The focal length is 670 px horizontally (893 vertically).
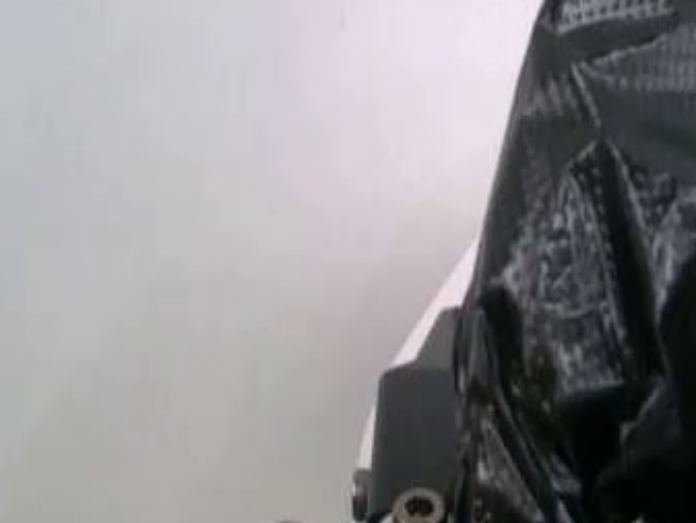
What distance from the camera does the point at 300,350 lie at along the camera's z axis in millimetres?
409

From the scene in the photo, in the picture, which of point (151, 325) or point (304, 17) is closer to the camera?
point (304, 17)

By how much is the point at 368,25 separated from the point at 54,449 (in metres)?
0.281

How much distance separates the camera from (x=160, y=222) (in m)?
0.388

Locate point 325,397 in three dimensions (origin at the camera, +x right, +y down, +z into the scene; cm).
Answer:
(-1.3, 6.4, 41.9)

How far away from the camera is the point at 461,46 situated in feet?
1.142

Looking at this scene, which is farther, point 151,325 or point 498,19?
point 151,325

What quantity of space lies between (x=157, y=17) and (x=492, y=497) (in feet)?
1.016

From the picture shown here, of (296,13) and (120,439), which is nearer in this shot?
(296,13)

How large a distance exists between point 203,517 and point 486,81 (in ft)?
0.919

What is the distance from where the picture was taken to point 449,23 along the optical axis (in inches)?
13.59

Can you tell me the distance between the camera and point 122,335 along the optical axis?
41.1 centimetres

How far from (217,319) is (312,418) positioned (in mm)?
75

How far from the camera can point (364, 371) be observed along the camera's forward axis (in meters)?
0.412

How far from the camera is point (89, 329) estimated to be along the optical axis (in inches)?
16.16

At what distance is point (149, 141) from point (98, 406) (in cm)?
13.6

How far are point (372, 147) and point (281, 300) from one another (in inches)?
3.44

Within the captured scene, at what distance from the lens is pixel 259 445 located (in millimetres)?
433

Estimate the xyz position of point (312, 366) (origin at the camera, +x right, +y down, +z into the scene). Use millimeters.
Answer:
(-20, 49, 412)

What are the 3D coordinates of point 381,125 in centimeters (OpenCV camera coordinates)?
(1.9, -5.3, 36.3)

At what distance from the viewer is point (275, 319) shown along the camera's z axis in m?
0.403
